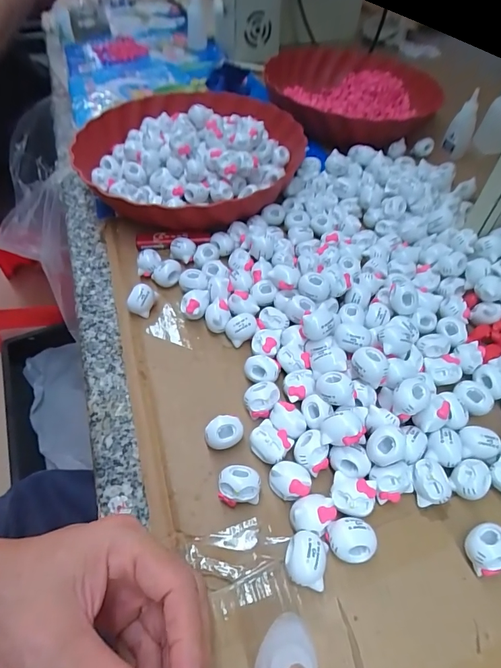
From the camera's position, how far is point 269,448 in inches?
9.66

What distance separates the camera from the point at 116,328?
0.331m

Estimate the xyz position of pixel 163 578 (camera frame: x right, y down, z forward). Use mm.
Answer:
(-38, 106, 168)

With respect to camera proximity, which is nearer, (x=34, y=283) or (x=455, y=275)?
(x=455, y=275)

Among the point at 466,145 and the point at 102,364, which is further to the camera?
the point at 466,145

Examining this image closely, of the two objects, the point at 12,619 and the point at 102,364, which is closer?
the point at 12,619

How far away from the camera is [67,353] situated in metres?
1.044

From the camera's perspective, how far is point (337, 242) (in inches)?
14.37

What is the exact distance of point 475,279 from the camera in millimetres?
319

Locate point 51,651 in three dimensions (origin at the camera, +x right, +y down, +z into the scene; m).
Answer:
(-0.077, 0.122, 0.148)

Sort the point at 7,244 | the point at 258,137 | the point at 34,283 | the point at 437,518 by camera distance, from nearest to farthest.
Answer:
the point at 437,518
the point at 258,137
the point at 7,244
the point at 34,283

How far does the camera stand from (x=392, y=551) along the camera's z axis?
0.224 m

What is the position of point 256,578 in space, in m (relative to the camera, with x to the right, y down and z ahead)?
(0.003, 0.137, 0.215)

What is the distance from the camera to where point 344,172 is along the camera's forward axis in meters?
0.424

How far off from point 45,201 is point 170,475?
17.03 inches

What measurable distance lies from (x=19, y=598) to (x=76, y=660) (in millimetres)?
34

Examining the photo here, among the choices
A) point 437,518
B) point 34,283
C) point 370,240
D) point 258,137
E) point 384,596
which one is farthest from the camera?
point 34,283

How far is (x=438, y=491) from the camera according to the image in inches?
9.02

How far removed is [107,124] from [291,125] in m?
0.208

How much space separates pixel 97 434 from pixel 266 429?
122mm

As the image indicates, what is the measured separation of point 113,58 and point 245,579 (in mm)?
797

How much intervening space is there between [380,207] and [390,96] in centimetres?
29.3

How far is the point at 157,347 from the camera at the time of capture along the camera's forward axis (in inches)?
12.22
